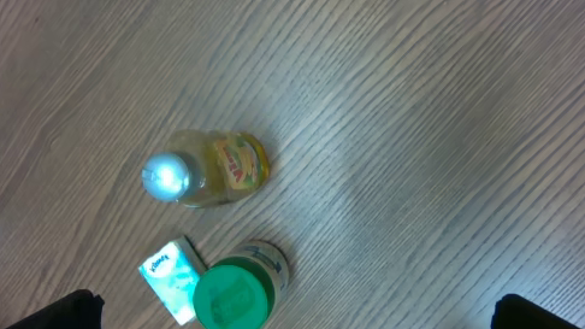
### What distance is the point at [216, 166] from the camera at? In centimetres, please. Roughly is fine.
About 28 centimetres.

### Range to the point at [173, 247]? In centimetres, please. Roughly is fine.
The camera is 40 centimetres from the point at [173, 247].

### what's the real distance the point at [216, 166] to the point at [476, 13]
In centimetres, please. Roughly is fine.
Somewhere around 27 centimetres.

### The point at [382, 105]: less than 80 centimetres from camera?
Yes

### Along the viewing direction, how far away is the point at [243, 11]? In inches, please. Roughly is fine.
Depth: 16 inches.

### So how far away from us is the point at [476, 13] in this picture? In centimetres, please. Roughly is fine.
35 centimetres.

